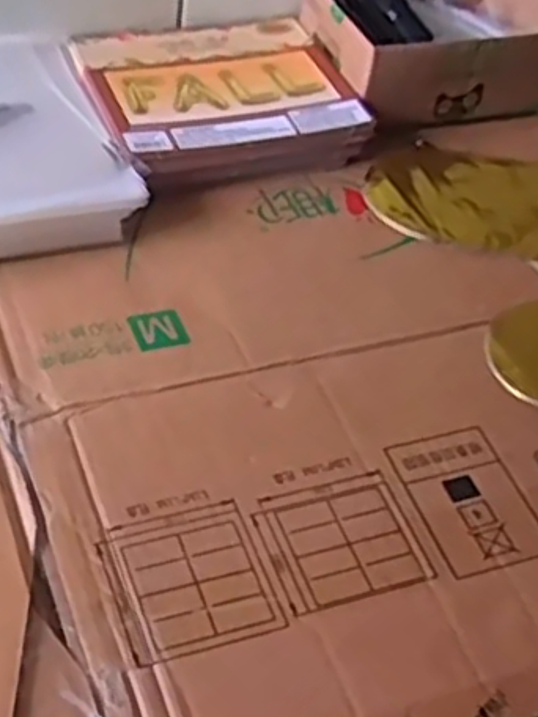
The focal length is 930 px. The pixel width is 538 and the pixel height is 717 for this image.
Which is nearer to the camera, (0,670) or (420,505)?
(0,670)

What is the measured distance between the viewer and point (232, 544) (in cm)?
49.9

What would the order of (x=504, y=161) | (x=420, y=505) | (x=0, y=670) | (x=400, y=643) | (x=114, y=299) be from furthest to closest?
(x=504, y=161), (x=114, y=299), (x=420, y=505), (x=400, y=643), (x=0, y=670)

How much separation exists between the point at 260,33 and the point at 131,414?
41.7 centimetres

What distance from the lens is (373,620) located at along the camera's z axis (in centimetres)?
48.7

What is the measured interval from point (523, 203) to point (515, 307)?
0.411 ft

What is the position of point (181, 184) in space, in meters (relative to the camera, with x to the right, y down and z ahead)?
(-0.064, -0.122, 0.680)

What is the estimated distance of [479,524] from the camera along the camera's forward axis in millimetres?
543

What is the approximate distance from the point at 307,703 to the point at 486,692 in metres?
0.094

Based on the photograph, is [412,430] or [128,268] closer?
[412,430]

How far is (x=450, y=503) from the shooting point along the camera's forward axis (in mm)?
547

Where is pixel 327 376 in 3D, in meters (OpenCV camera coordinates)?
(0.035, 0.013, 0.593)

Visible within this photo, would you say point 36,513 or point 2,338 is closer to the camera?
point 36,513

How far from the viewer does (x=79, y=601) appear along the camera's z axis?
1.514 ft

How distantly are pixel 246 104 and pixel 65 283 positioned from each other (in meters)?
0.224

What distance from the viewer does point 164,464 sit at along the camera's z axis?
1.726 ft

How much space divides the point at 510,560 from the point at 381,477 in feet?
0.275

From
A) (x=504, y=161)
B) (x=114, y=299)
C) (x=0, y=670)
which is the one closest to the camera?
(x=0, y=670)

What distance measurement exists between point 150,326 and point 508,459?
23.5 centimetres

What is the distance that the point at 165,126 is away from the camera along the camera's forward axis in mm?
703

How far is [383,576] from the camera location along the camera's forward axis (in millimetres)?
505

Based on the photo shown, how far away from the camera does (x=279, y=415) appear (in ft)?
1.861

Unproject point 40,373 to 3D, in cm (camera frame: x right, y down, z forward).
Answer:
(-13.9, 0.9, 55.7)
